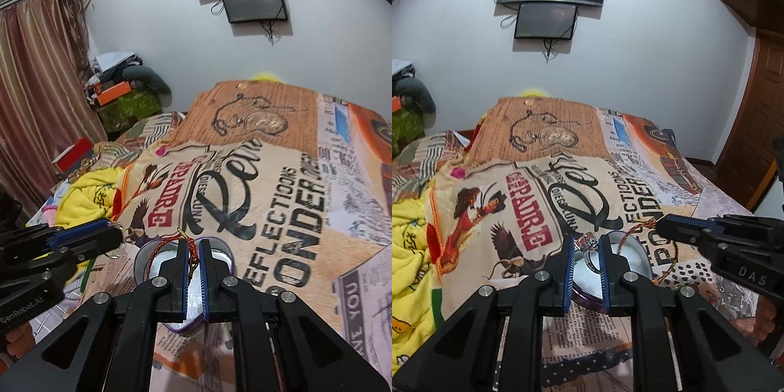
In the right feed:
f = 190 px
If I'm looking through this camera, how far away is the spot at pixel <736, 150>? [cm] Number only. 154.5
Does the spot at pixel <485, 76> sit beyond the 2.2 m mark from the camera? No
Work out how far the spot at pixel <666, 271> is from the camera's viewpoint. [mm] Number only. 231
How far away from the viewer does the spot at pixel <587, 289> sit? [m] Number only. 0.171
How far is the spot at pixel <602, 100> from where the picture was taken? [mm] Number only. 1342
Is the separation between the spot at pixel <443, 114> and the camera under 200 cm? Yes
